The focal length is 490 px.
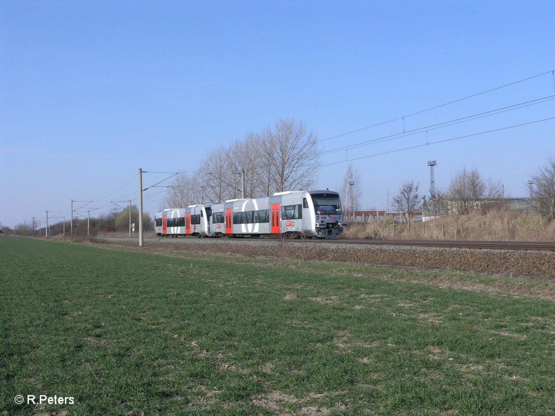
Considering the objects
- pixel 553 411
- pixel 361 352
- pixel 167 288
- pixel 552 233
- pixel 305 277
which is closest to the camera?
pixel 553 411

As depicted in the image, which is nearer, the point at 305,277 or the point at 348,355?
the point at 348,355

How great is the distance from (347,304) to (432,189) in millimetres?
61415

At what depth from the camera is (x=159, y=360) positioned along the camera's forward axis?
19.3 feet

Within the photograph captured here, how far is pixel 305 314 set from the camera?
338 inches

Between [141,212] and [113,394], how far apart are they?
38189 millimetres

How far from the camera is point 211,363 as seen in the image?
18.7 ft

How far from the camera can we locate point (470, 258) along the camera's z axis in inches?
634

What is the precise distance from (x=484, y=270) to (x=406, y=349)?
9859 mm

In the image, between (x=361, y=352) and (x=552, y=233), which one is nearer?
(x=361, y=352)

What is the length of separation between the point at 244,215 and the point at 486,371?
34.7 metres

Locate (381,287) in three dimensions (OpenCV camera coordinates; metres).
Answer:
(2.56, 1.94, 11.91)

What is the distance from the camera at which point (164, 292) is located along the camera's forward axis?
38.4ft

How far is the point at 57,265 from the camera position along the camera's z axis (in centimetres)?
2114

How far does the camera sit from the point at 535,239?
1040 inches

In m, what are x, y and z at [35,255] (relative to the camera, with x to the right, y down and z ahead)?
(-15.13, 3.00, 30.42)

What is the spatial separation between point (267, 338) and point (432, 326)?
260cm

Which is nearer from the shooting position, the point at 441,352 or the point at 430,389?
the point at 430,389

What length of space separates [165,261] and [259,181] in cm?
3541

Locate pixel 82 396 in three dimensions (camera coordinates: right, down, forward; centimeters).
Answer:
(-187, 181, 467)

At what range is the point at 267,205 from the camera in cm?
3584

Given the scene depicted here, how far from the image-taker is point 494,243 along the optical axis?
2214cm

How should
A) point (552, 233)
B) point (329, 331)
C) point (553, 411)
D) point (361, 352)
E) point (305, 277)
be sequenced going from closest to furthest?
point (553, 411)
point (361, 352)
point (329, 331)
point (305, 277)
point (552, 233)
